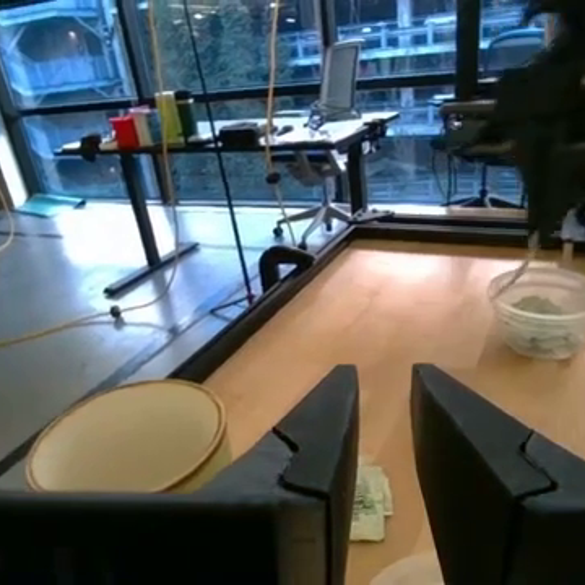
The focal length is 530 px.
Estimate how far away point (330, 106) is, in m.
3.113
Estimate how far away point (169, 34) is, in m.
3.525
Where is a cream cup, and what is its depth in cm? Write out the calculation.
Pixel: (125, 437)
Edges: (39, 435), (226, 435)
Span in the image = 226 - 39 = 187 px
True span ≈ 9.6 cm
Depth = focal length × true span / span in the image = 530 × 9.6 / 187 = 27.2 cm
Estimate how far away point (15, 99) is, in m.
4.366
